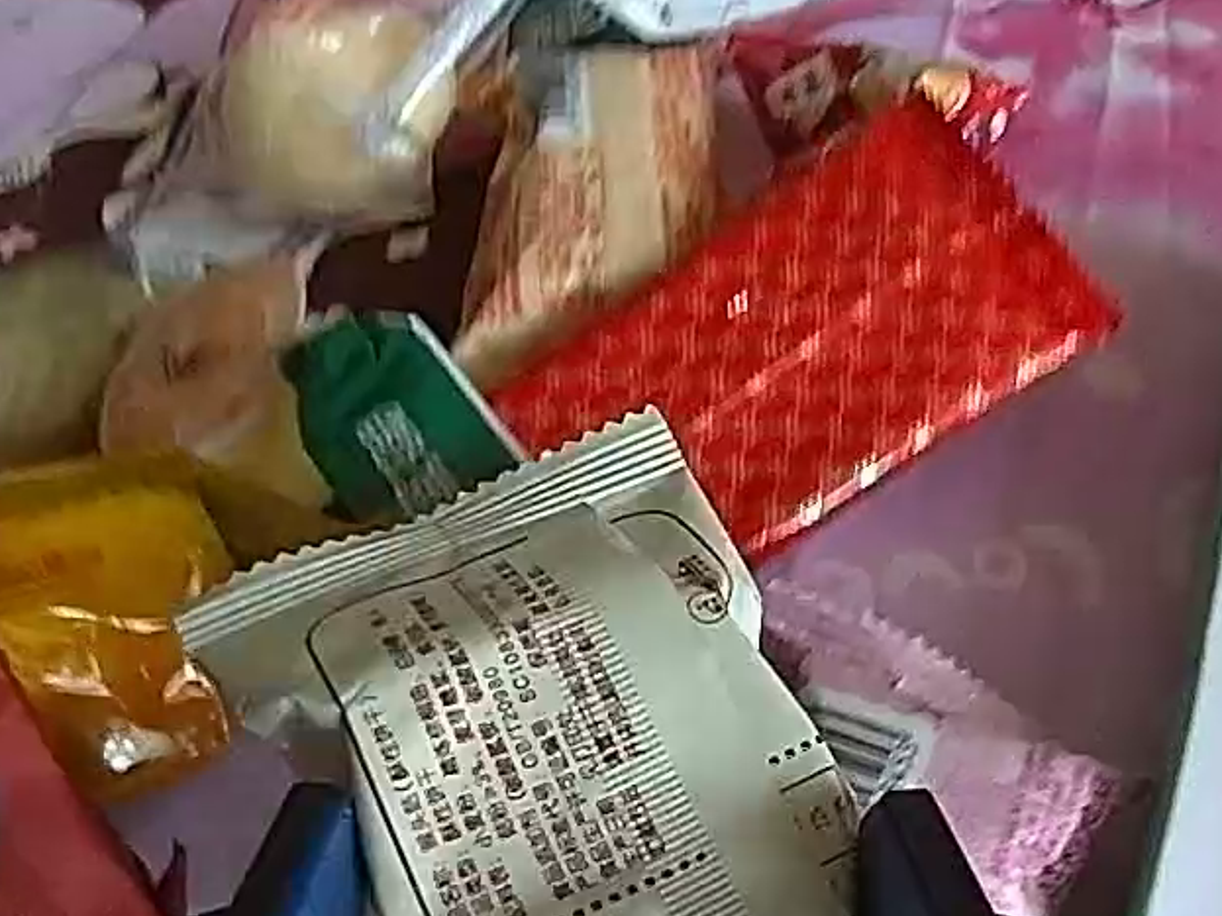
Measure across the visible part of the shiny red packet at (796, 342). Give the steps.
Actual span ≈ 5.2 cm
Endpoints: (720, 224), (882, 477)
Span in the image = √((882 - 720)² + (477 - 224)²) = 300 px
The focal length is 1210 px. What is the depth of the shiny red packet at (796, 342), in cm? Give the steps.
Distance from the camera = focal length · actual span / span in the image = 1210 · 5.2 / 300 = 21.0 cm
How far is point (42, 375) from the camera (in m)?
0.222
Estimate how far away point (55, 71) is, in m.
0.299
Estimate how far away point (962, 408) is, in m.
0.197
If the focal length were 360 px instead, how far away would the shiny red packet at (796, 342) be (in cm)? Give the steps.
Distance from the camera = focal length · actual span / span in the image = 360 · 5.2 / 300 = 6.2 cm
